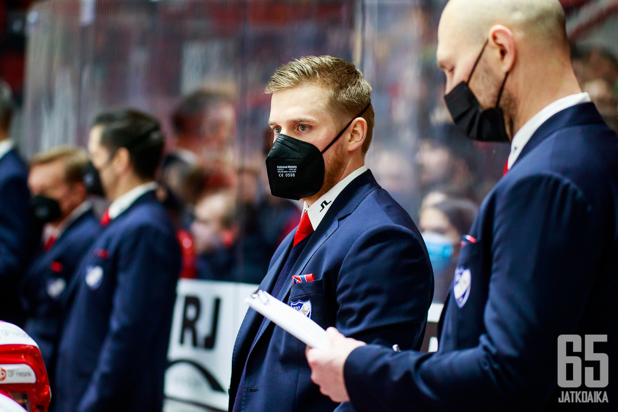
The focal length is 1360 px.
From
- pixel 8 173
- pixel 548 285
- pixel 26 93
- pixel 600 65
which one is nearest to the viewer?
pixel 548 285

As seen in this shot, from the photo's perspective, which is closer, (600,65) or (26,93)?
(600,65)

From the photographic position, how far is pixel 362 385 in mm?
2613

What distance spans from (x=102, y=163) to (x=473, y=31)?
14.9ft

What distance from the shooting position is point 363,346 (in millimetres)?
2705

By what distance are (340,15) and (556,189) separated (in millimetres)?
4629

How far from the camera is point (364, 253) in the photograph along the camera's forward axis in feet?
11.0

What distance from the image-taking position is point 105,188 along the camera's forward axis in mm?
7187

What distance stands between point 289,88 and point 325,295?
725 millimetres

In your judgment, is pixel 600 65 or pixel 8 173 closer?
pixel 600 65

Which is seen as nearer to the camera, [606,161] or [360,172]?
[606,161]

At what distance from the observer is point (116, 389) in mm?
6047

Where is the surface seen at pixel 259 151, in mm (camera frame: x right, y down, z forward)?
(-276, -305, 7574)

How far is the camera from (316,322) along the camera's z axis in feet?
11.2

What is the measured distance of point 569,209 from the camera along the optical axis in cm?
234

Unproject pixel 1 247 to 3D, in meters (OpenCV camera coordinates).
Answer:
(-1.83, 0.25, 8.13)

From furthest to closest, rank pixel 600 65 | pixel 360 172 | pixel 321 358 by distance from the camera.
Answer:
1. pixel 600 65
2. pixel 360 172
3. pixel 321 358

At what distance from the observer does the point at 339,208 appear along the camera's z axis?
12.3 feet

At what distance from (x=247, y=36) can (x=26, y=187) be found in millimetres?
1750

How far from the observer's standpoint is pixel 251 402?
355 centimetres

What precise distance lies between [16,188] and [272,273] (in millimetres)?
4730

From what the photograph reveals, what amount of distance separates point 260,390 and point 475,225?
1.06 metres

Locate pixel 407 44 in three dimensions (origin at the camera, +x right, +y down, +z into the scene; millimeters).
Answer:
(444, -732, 6164)
